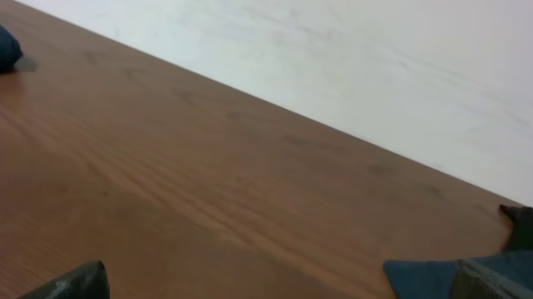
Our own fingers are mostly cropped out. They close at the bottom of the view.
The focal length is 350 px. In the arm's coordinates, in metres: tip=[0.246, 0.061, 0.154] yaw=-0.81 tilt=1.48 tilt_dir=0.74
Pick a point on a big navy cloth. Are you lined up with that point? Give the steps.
Big navy cloth: at (431, 290)
Spot straight below the gripper: below the image
Gap right in the image ≈ 0.192 m
Gap up in the image ≈ 0.167 m
Image right, in the arm's axes = (cos(yaw), sin(yaw)) = (cos(-0.81), sin(-0.81)) = (0.689, -0.724)
Image up, in the arm's axes = (-sin(yaw), cos(yaw)) = (0.724, 0.689)
Move = gap right · image right + gap up · image up = 0.192 · (0.689, -0.724) + 0.167 · (0.724, 0.689) = (0.253, -0.024) m
Target = tip + move = (0.246, 0.061) + (0.253, -0.024) = (0.499, 0.037) m
Distance to move = √(0.253² + (-0.024)²) = 0.254 m
Lined up (within 0.02 m)? 0.254 ≥ 0.02, so no
